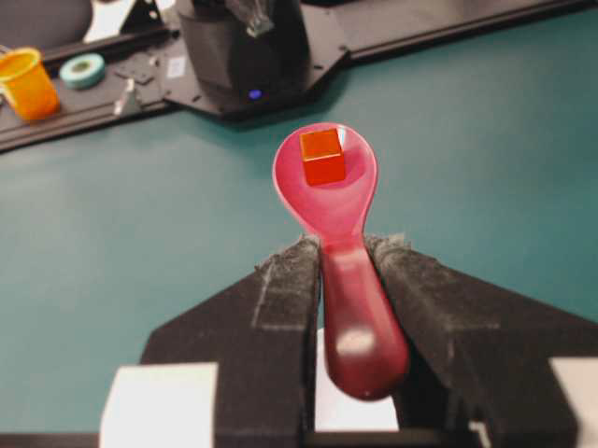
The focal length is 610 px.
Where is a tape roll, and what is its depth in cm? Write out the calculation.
Position in the image: (80, 70)
Edge pixels: (60, 78), (104, 66)
Apparent size = sqrt((104 - 60)**2 + (78 - 66)**2) = 46 px
Actual size ~ 5.2 cm
Distance from the camera = focal length * actual size / apparent size = 610 * 5.2 / 46 = 69.0 cm
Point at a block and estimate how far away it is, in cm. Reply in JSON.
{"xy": [322, 155], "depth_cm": 17.9}
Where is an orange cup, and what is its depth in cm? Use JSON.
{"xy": [25, 83], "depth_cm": 63.9}
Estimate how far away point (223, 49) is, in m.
0.566
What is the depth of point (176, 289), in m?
0.461
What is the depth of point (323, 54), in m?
0.610
